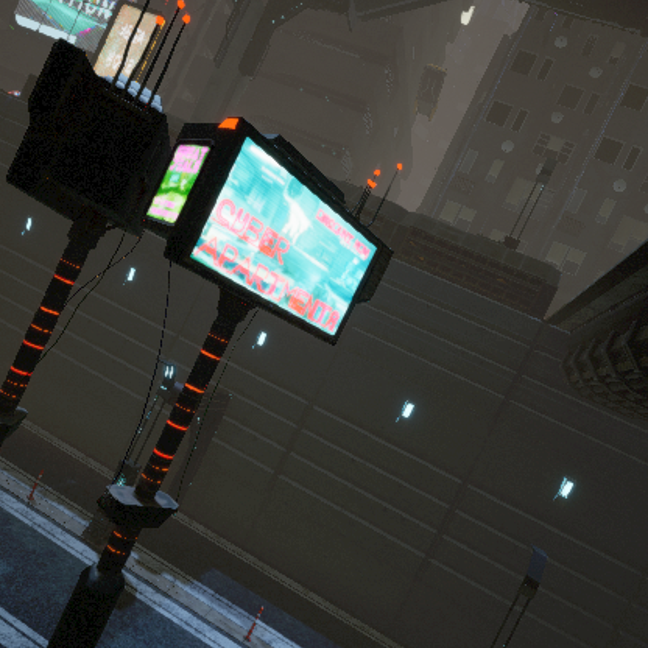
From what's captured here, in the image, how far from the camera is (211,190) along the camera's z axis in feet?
16.5

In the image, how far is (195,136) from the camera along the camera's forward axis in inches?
219

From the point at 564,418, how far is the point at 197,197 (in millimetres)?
14837

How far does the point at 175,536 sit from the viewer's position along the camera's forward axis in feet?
53.1

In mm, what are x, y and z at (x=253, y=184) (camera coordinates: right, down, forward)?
(-730, -1400, 5320)

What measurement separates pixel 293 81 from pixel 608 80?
18.4 meters

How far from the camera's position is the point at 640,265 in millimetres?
10207

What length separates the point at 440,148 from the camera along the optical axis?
76.5 m

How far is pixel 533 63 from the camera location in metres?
28.7

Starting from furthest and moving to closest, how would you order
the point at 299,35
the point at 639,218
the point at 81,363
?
the point at 299,35 → the point at 639,218 → the point at 81,363

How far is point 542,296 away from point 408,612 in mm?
11756

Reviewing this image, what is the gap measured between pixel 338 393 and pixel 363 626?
26.4 feet

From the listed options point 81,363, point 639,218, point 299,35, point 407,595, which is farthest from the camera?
point 299,35

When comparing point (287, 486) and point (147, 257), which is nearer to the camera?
point (287, 486)

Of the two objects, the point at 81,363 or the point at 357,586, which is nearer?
the point at 357,586

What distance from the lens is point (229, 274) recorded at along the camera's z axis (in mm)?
5406

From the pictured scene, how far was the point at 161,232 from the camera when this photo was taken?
542 centimetres

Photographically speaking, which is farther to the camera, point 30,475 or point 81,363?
point 81,363

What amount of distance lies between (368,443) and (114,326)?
1116 cm

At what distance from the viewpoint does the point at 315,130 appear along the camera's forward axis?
32.6 m

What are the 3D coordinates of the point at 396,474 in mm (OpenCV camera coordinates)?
(2509, 5268, 16817)

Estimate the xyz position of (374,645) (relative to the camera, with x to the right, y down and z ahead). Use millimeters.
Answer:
(1627, 10394, 15008)

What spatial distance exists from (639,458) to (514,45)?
23.0 metres
